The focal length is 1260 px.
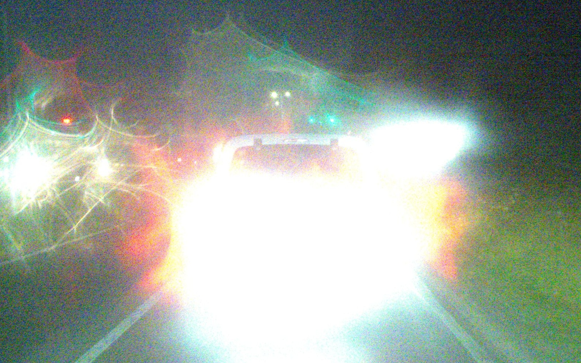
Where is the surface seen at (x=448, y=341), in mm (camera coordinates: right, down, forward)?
(1345, 1353, 10739)

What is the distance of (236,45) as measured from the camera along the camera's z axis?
11171 mm

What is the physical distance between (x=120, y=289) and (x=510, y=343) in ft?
11.2

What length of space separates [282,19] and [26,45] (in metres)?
20.5

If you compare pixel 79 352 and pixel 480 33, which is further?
pixel 480 33

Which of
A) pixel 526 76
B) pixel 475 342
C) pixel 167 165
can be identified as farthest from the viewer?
pixel 526 76

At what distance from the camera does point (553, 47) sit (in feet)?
110

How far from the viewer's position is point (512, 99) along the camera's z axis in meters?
40.2

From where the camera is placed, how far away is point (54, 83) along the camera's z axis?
1211 inches

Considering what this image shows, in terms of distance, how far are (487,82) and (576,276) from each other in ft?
90.6

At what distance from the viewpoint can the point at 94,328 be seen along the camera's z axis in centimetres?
1146

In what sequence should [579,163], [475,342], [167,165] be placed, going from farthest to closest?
[579,163] > [167,165] > [475,342]

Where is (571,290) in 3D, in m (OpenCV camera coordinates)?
(2.81, 1.08, 12.60)

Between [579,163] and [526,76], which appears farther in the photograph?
[526,76]

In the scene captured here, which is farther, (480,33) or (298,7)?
(480,33)

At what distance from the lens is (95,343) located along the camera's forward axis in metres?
10.3

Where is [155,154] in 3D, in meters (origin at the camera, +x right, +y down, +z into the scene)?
(-1.18, -0.23, 11.11)

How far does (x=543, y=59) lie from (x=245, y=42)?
23637 mm

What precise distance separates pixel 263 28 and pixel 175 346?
113 inches

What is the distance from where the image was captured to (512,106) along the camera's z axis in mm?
35944

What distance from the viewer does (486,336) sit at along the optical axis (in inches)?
442

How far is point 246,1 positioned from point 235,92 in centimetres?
80

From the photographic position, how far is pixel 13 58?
30.6 metres
